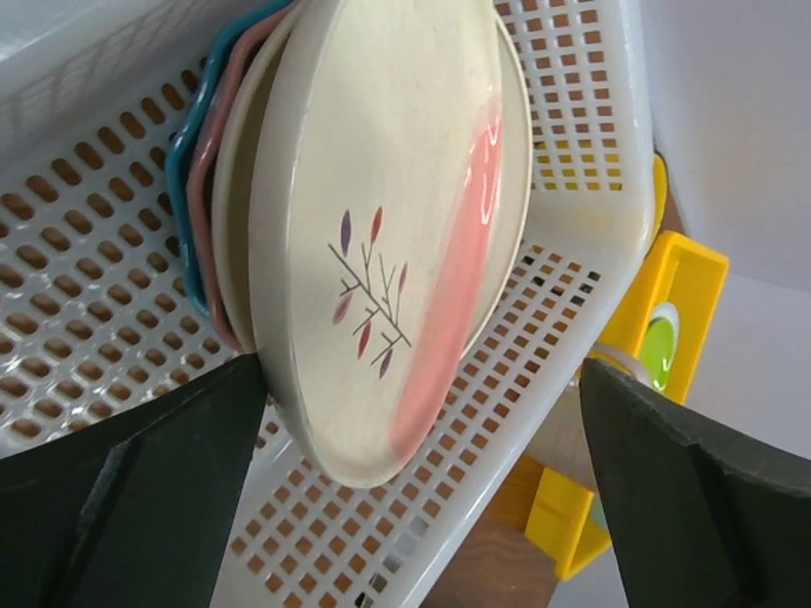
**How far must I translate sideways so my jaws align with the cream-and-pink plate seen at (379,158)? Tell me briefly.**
Looks like 1.3 cm left.

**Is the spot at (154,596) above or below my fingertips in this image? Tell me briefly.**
In the image, the spot at (154,596) is below the fingertips.

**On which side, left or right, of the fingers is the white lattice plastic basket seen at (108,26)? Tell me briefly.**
Left, no doubt.

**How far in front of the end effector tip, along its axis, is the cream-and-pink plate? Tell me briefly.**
Roughly 5.3 cm.

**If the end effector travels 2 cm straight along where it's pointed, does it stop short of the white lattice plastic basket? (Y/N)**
Y

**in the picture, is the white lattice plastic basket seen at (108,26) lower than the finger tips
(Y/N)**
N.

